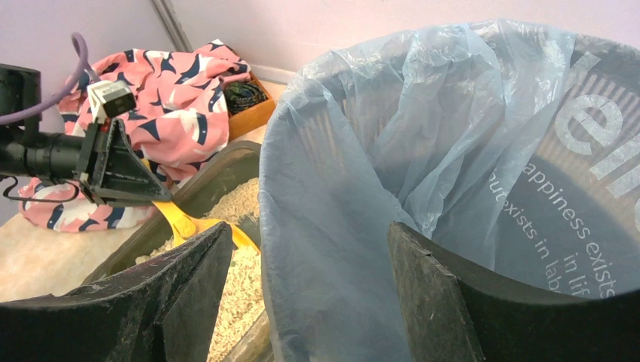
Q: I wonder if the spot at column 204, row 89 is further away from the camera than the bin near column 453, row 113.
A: yes
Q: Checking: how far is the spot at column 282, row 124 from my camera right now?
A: 20.5 cm
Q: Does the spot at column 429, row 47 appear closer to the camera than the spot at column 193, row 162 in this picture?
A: yes
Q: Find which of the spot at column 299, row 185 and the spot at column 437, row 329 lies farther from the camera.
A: the spot at column 299, row 185
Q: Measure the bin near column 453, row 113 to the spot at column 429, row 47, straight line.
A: 4.8 cm
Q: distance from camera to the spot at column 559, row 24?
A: 44.3 cm
